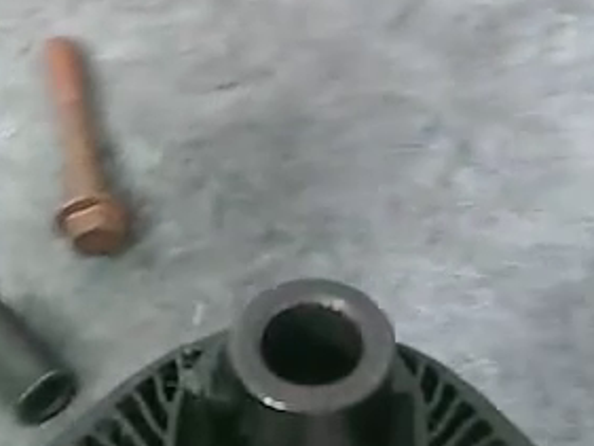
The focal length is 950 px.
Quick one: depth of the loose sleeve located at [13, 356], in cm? 24 cm
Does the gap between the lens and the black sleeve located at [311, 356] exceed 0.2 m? no
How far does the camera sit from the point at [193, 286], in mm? 255 mm
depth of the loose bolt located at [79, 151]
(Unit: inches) 11 in
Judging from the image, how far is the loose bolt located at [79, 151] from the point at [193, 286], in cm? 5 cm
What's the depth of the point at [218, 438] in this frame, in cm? 11 cm
